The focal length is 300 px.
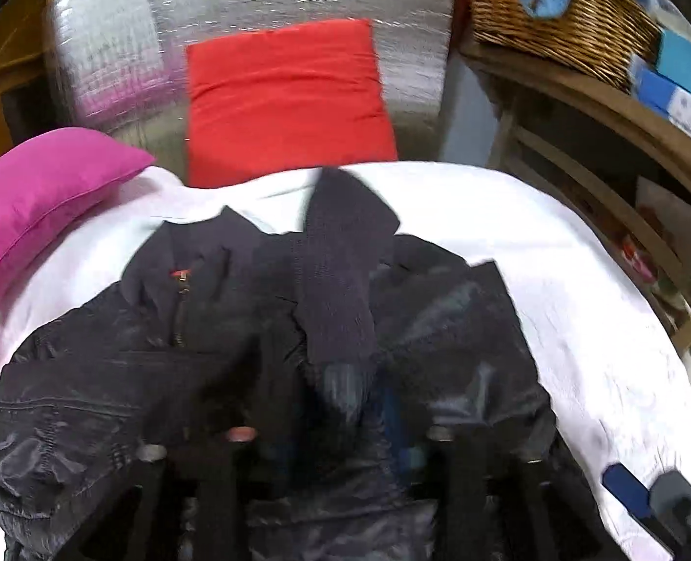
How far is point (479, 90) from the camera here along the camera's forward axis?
70.0cm

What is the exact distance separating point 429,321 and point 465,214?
0.764 feet

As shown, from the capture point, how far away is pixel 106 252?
1.007 ft

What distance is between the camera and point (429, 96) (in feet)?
2.301

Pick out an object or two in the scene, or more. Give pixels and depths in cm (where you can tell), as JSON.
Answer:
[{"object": "red cushion", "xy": [284, 103], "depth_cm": 51.2}, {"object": "white bedspread", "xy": [558, 269], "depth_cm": 31.0}, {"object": "dark puffer jacket", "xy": [221, 357], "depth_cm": 20.1}, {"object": "pink pillow", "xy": [31, 220]}]

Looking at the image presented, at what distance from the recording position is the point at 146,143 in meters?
0.622

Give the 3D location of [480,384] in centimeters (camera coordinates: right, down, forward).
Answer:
(8.9, 6.7, 17.2)

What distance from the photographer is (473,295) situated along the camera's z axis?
225 mm

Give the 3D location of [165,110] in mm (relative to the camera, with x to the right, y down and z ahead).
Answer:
(-458, -450, 577)

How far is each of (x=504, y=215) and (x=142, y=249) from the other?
0.500 metres

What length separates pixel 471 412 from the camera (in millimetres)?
163

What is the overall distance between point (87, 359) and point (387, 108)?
83.3cm

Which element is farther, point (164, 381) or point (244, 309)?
point (244, 309)

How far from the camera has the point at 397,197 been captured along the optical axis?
0.405 m

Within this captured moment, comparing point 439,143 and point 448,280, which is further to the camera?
point 439,143

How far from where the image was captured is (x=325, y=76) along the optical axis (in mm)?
522

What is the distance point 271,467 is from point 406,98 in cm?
86.2

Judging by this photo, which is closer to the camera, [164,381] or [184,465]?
[184,465]
